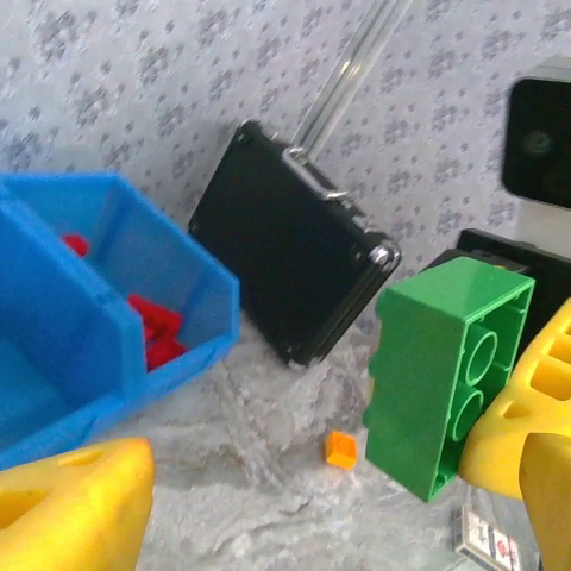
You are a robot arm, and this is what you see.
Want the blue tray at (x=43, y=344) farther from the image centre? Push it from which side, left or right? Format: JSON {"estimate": "right"}
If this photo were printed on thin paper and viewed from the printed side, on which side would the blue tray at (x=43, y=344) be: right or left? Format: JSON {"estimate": "left"}
